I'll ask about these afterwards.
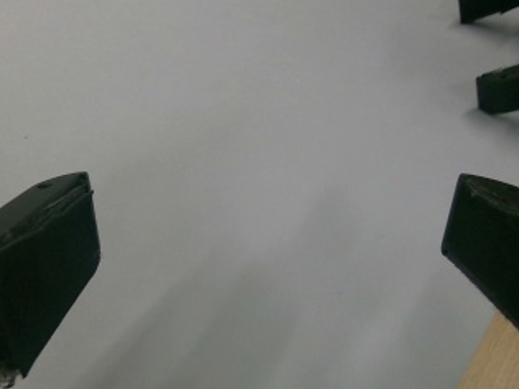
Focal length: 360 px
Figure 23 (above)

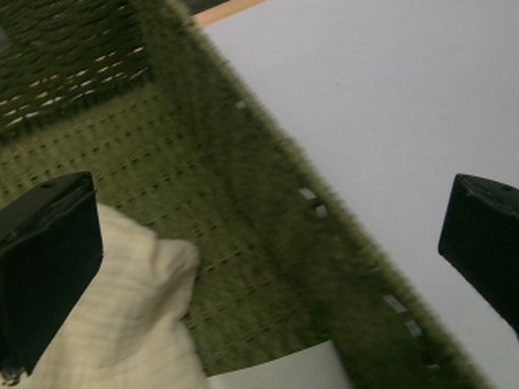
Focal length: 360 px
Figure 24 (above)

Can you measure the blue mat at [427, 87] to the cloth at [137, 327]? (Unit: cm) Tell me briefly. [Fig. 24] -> Roughly 30.0 cm.
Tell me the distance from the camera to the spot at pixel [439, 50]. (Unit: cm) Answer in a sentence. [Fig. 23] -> Its depth is about 23.4 cm.
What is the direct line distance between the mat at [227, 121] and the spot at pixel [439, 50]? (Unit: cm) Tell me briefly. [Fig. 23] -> Just about 15.2 cm.
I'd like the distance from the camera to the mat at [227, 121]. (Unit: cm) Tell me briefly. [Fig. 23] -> 18.5 cm or so.
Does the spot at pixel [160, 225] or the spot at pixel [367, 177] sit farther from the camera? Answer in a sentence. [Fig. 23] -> The spot at pixel [367, 177] is further.
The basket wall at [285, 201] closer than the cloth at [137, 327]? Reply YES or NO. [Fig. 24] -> YES
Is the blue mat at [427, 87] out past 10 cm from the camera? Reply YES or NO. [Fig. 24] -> YES
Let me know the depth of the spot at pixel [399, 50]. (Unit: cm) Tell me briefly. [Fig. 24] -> Roughly 33.9 cm.
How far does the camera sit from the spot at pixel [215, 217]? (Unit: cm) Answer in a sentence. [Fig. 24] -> It's about 25.3 cm away.
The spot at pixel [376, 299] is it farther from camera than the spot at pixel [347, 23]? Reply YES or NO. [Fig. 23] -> NO
